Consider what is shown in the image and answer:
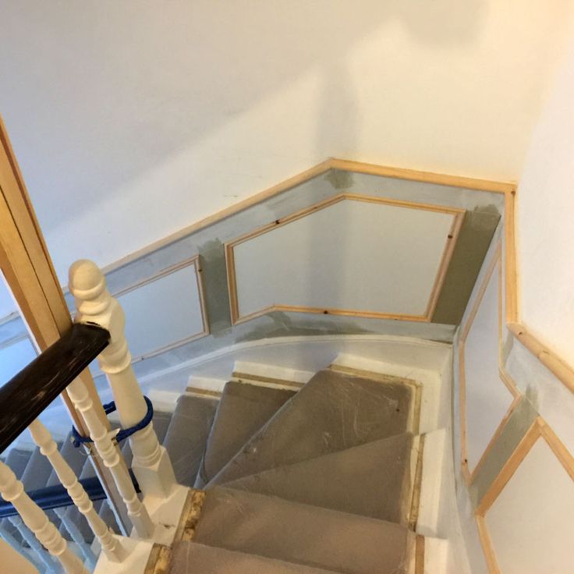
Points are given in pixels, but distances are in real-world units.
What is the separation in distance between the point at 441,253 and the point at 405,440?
764 mm

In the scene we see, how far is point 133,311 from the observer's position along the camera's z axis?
246 cm

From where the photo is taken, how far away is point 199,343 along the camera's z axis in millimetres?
2605

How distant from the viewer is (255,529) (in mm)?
1655

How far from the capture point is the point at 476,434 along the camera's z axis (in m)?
1.64

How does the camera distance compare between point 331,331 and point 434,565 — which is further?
point 331,331

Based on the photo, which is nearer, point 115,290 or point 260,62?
point 260,62

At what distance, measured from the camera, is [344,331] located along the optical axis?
7.93 ft

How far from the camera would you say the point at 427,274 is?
2.10 m

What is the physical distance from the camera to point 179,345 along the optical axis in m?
2.63

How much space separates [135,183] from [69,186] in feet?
0.90

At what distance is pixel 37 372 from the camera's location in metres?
0.93

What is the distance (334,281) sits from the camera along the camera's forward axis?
220cm

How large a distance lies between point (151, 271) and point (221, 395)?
78 centimetres

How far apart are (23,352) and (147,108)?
3.87 ft

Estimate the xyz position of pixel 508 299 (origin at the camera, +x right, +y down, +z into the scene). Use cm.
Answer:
(63, 4, 148)

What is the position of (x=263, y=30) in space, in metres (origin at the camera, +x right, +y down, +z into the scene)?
(-0.07, -0.78, 1.58)

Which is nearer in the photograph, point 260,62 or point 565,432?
point 565,432

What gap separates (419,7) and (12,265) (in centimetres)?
124

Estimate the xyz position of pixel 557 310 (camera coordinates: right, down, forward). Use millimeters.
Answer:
(622, 55, 1204)

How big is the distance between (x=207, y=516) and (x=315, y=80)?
1411 mm

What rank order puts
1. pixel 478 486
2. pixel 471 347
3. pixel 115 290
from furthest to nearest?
1. pixel 115 290
2. pixel 471 347
3. pixel 478 486

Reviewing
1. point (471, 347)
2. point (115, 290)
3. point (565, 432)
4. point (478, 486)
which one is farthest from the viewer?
point (115, 290)
